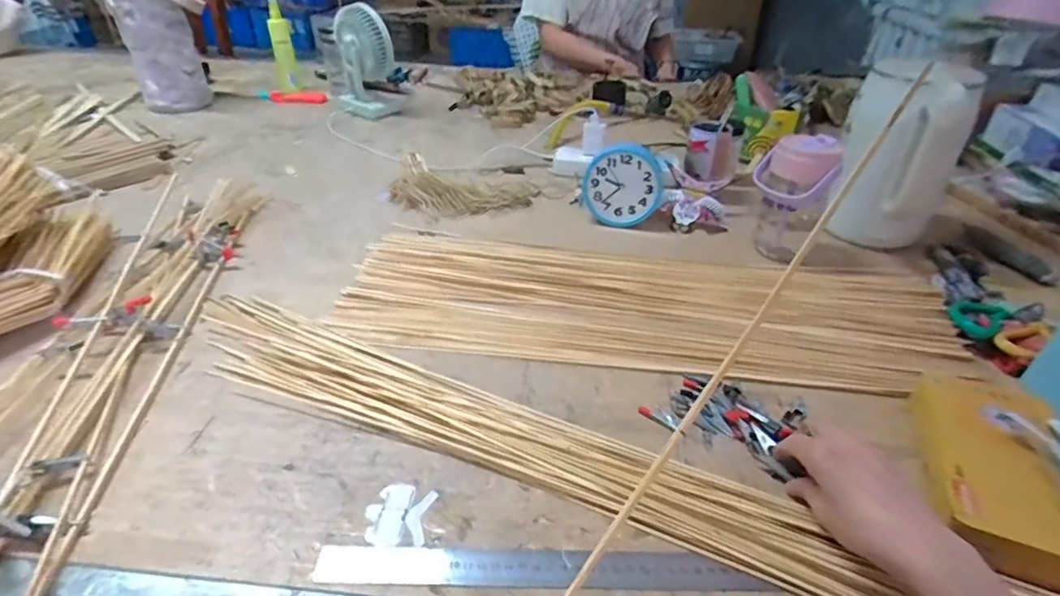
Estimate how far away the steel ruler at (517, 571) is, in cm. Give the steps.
Edges: (311, 574), (765, 582)
Real span ≈ 33.6 cm
Apparent span = √((765 - 311)² + (582 - 574)²) = 454 px
Focal length ≈ 560 px
Distance = focal length × real span / apparent span = 560 × 33.6 / 454 = 41.4 cm
